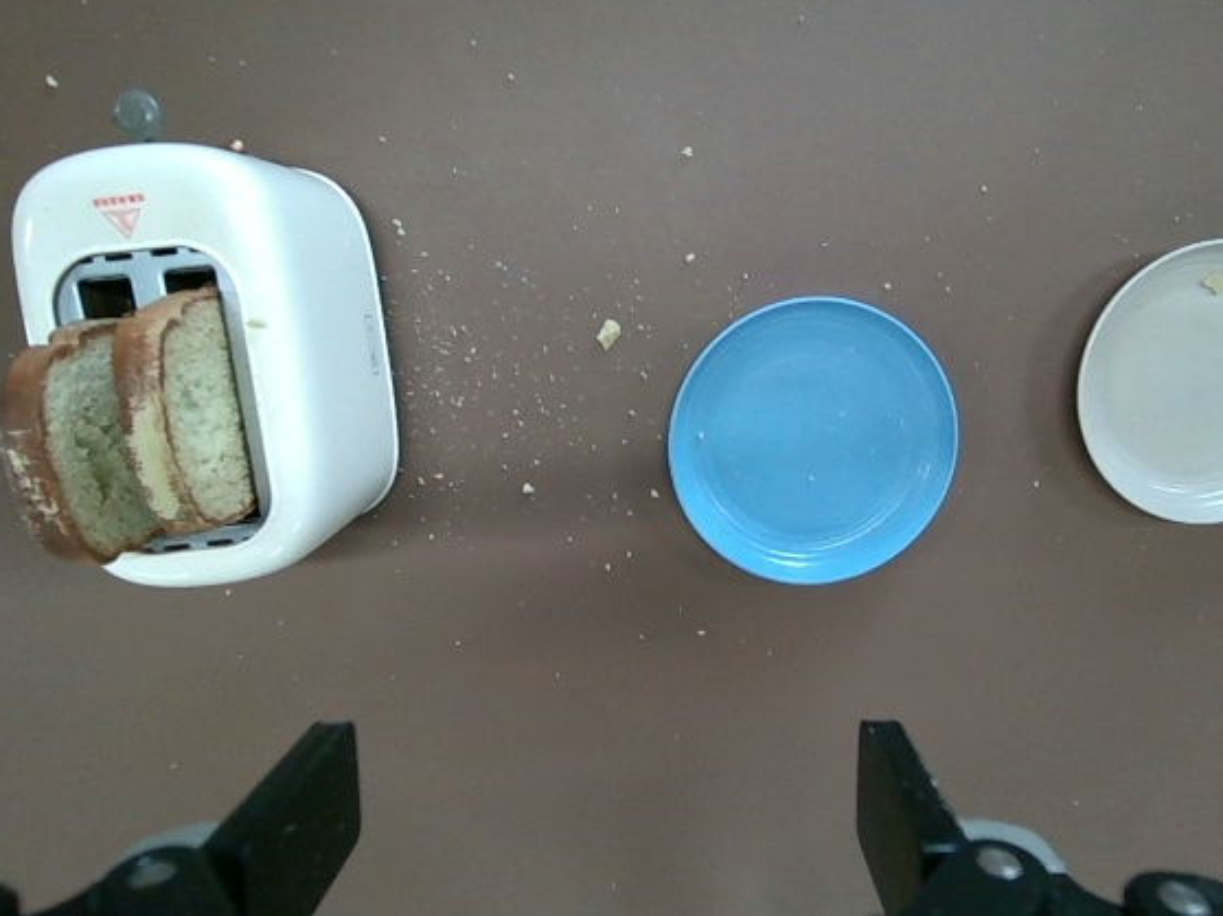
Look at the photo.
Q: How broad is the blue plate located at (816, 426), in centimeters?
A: approximately 19.8 centimeters
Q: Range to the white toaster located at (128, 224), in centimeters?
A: approximately 40.2 centimeters
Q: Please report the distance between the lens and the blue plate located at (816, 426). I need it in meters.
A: approximately 0.592 meters
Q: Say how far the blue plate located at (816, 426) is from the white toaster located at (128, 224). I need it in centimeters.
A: approximately 42.0 centimeters
